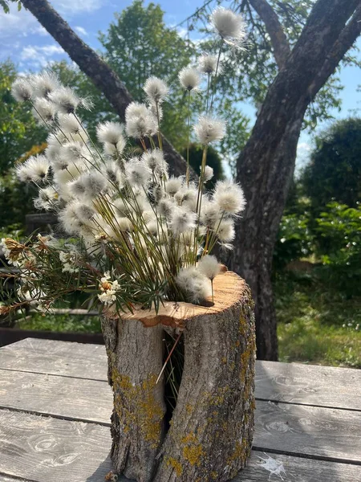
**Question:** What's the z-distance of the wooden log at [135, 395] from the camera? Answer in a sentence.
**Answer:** Its depth is about 72.7 cm.

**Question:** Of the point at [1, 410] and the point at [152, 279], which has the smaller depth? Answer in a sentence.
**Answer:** The point at [152, 279] is closer to the camera.

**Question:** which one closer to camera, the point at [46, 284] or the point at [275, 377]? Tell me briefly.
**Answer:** Looks like the point at [46, 284].

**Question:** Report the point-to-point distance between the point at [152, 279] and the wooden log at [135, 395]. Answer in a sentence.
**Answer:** I'd say 12.2 cm.

